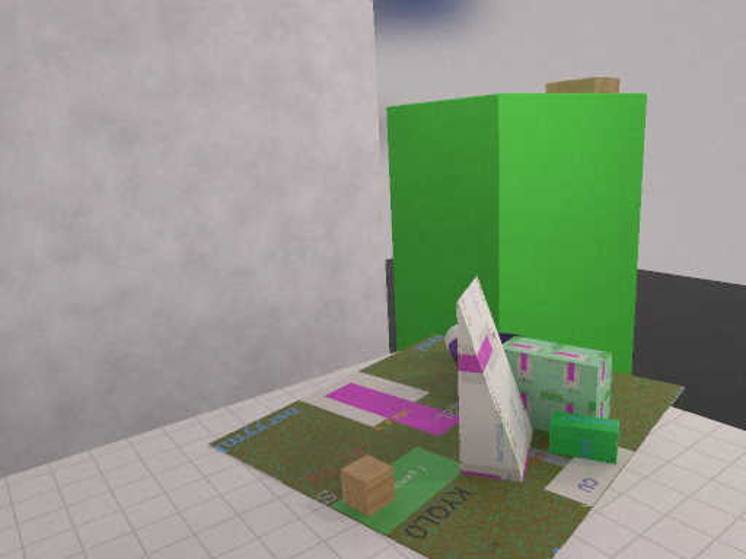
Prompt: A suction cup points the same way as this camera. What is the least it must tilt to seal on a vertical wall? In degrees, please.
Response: 14°.

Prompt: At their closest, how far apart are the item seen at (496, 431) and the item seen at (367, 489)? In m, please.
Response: 0.079 metres.

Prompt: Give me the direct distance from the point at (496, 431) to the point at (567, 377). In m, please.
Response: 0.120 metres.

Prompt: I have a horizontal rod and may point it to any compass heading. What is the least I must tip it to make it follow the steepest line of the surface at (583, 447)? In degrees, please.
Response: 90°.

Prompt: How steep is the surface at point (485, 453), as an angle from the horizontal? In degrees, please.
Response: 90°.

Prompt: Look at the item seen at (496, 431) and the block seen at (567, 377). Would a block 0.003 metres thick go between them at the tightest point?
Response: Yes.

